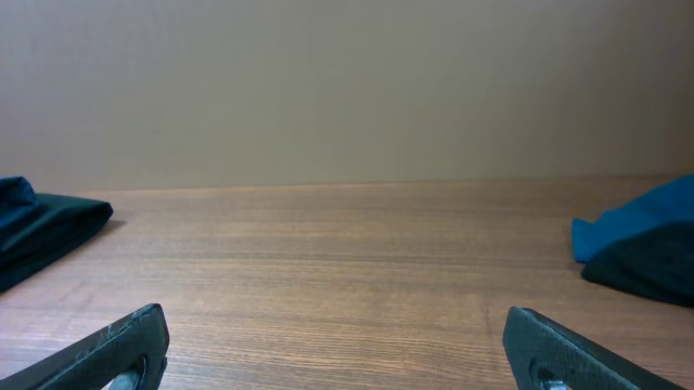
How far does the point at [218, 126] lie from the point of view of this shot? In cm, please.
62.2 centimetres
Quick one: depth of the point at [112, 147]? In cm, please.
67.5 centimetres
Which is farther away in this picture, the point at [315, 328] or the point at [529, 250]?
the point at [529, 250]
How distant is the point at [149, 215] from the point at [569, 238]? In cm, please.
63.1 centimetres
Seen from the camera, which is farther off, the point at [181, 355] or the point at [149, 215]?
the point at [149, 215]
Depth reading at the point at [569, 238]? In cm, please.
42.3 centimetres
